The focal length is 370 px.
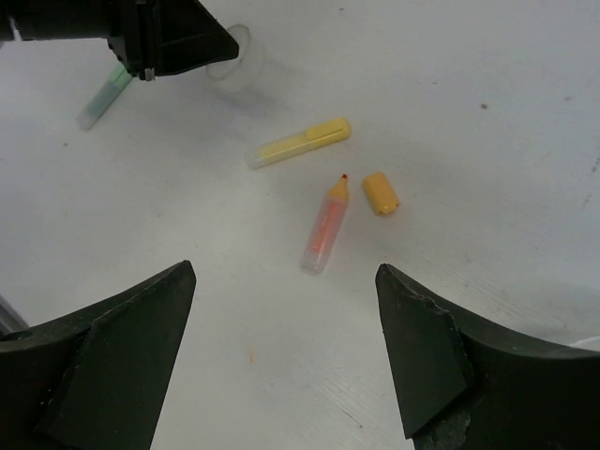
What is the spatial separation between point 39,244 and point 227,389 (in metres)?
0.323

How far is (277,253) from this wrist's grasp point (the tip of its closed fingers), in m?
0.238

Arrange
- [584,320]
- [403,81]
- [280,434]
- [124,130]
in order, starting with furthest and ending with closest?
[124,130]
[403,81]
[280,434]
[584,320]

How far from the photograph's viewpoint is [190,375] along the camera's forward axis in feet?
1.248

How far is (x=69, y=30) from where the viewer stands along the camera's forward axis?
0.747 feet

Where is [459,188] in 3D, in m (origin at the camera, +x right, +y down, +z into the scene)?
(0.154, -0.040, 0.354)

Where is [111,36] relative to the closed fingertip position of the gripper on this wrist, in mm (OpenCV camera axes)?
(-122, -148, 96)

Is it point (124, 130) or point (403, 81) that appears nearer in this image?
point (403, 81)

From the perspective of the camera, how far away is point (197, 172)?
1.435ft

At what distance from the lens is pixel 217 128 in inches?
17.49

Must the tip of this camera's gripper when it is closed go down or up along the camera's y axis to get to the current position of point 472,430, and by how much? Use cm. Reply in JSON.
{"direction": "down", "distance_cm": 2.3}

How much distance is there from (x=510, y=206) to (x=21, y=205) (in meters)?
0.604

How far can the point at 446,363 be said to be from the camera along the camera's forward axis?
0.080m

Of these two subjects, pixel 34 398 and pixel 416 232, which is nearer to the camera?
pixel 34 398

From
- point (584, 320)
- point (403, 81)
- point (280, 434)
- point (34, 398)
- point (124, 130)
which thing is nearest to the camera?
point (34, 398)

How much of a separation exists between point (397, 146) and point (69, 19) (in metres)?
0.292

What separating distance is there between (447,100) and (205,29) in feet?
0.804

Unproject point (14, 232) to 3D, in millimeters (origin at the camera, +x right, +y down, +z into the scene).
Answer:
(-388, 3, 493)

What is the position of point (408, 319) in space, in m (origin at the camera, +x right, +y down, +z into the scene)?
(0.032, 0.026, 0.108)

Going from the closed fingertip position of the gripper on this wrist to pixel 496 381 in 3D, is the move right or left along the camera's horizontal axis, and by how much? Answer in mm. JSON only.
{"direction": "right", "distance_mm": 39}

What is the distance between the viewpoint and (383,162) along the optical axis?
0.379 meters

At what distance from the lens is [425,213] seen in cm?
35.7

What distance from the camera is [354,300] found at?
0.355 meters

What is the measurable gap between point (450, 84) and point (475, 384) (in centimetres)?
38.2

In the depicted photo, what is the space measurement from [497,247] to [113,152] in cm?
46.5

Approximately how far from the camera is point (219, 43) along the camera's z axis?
30.3 centimetres

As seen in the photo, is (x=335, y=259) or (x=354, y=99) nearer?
(x=335, y=259)
